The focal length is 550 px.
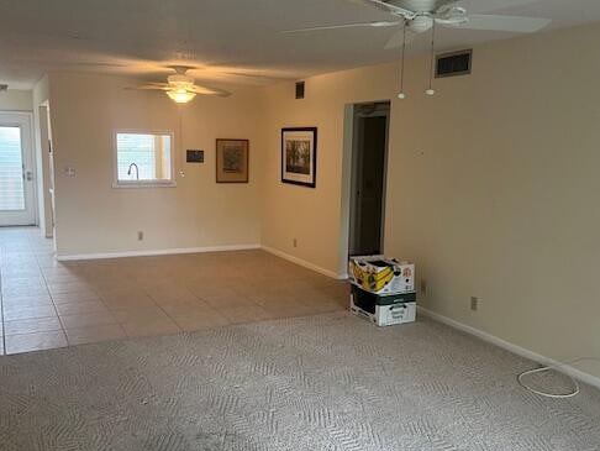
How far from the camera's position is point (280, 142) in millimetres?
7712

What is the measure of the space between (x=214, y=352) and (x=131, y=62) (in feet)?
10.8

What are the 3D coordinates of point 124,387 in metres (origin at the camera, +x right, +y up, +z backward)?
(-1.15, -1.06, -3.54)

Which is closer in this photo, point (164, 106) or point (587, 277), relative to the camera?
point (587, 277)

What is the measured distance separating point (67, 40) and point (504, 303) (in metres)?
4.20

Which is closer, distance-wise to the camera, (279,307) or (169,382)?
(169,382)

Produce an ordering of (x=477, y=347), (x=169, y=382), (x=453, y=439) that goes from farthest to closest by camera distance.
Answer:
(x=477, y=347), (x=169, y=382), (x=453, y=439)

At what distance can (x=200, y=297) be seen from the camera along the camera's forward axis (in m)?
5.71

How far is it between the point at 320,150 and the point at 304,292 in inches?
73.3

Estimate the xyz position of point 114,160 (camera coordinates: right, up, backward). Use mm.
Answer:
(-2510, 882, -7366)

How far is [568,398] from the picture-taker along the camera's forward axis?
139 inches

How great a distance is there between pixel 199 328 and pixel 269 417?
1693 millimetres

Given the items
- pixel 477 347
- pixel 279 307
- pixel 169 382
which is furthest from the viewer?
pixel 279 307

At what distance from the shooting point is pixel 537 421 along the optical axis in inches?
127

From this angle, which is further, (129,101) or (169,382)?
(129,101)

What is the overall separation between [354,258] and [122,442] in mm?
2853

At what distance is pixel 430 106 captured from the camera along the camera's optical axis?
5.05 m

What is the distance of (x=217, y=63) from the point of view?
579cm

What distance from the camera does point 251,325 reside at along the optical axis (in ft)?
15.8

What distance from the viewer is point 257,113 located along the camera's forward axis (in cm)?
829

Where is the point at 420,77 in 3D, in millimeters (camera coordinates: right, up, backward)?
(1128, 1387, -5155)

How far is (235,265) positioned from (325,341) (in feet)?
10.1

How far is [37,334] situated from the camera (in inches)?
177
